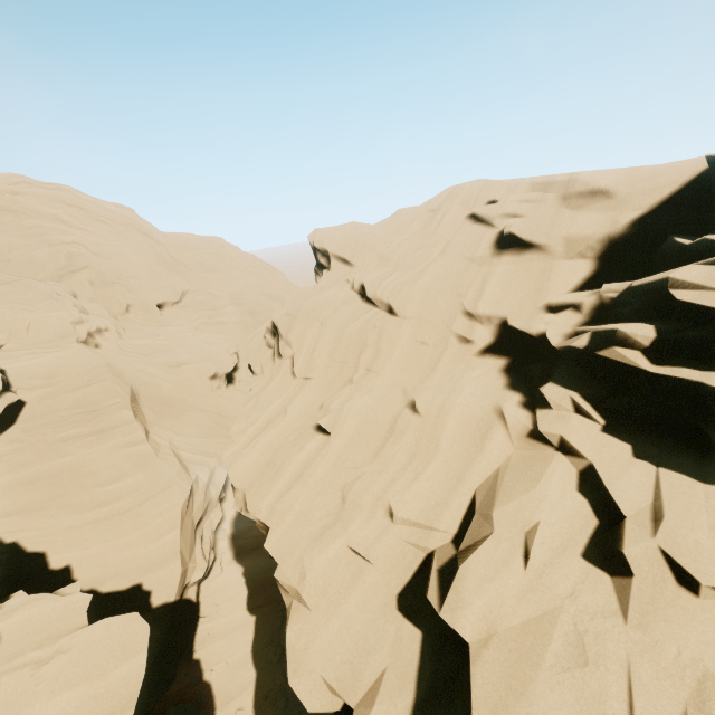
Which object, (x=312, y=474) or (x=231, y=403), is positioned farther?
(x=231, y=403)

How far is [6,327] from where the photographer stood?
1883cm

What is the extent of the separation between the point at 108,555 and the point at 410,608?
1465cm

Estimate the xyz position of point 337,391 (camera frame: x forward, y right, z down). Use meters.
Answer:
(8.38, -0.46, 0.80)

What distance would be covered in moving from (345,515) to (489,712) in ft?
10.3

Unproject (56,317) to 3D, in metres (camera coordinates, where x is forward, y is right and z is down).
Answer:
(20.20, -17.01, -2.24)

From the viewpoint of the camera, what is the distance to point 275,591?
19.9m

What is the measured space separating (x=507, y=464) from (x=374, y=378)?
358 cm

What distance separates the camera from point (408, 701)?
364cm

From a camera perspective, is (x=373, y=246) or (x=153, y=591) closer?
(x=373, y=246)

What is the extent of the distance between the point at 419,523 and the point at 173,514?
14.6m

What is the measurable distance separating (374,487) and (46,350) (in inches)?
855

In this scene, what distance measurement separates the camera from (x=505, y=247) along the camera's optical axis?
795 centimetres

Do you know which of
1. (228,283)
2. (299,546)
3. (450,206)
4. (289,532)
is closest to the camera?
(299,546)

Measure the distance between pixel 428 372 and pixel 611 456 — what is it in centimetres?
372

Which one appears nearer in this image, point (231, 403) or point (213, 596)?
point (213, 596)

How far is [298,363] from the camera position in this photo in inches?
376

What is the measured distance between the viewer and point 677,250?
5004 mm

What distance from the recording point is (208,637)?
55.2 feet

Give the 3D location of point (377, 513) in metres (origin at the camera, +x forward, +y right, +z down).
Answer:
(5.48, 0.30, 2.39)

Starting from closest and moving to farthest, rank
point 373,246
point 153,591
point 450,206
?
point 450,206 → point 373,246 → point 153,591

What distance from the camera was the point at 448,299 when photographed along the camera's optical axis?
8.18 m

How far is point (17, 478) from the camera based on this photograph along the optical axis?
47.1 ft
